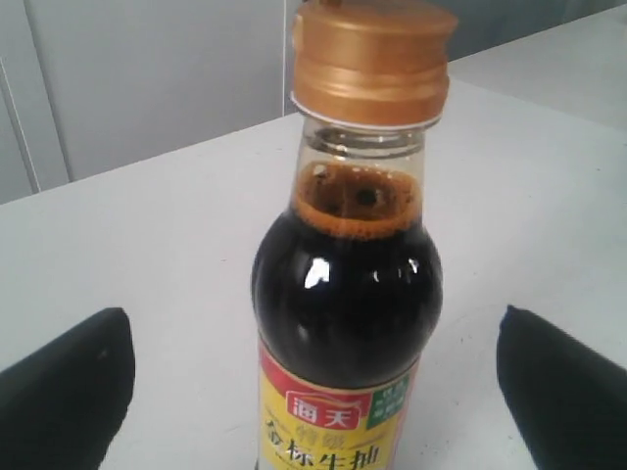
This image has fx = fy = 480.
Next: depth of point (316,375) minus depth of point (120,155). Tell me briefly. Looks like -79.7 centimeters.
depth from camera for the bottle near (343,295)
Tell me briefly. Depth: 13.6 centimeters.
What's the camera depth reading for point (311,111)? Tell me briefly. 12.7 centimeters.
